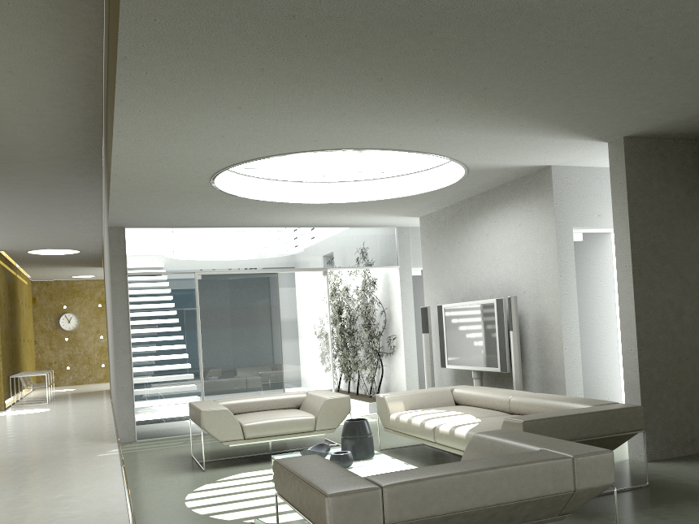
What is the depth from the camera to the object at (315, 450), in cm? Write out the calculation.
Edge pixels: (301, 450), (329, 453)
Real size across the line of sight ≈ 22.4 cm
Apparent size = √((329 - 301)² + (453 - 450)²) = 28 px
Focal length ≈ 720 px
Depth = focal length · real size / apparent size = 720 · 22.4 / 28 = 576.0 cm
